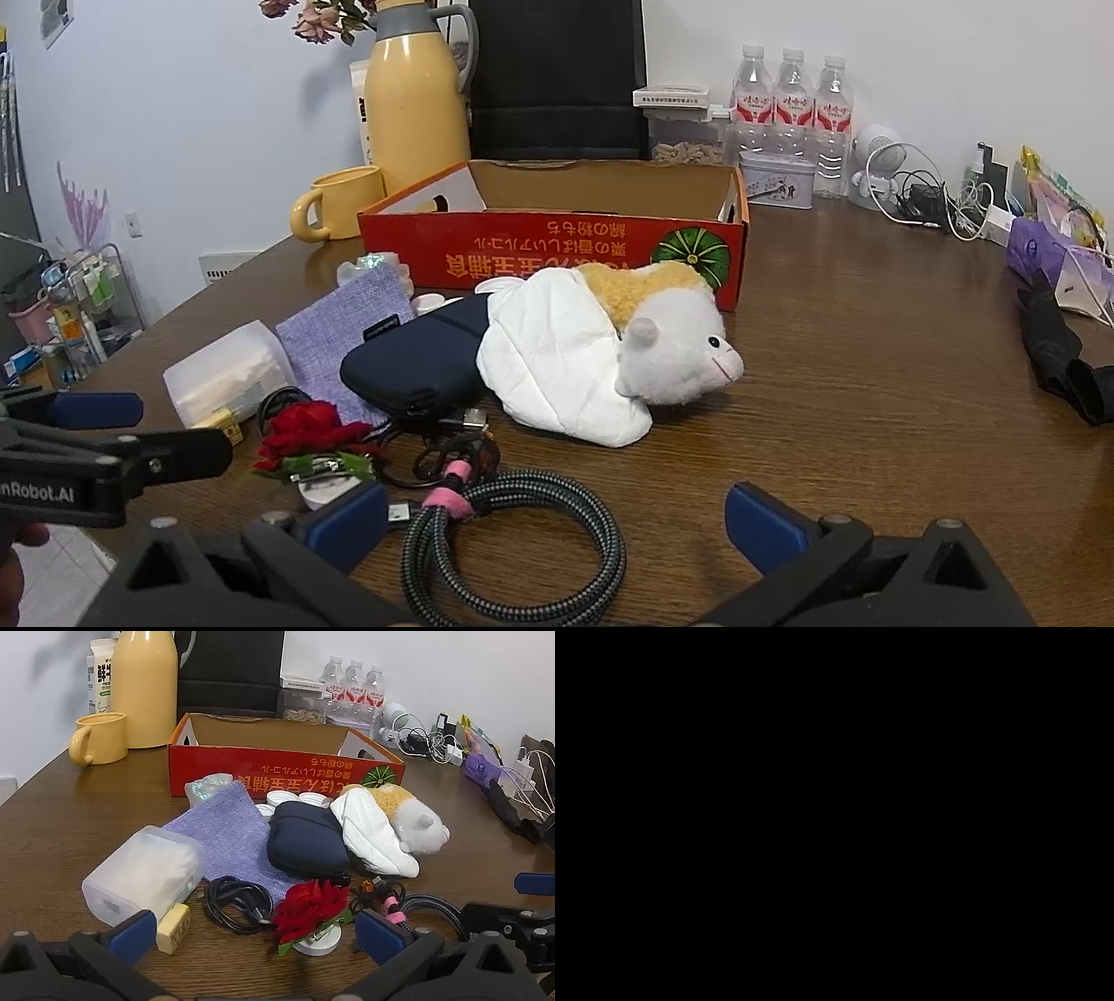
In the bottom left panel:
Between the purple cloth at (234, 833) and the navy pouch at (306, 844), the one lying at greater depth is the purple cloth.
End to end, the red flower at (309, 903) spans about 5.0 centimeters.
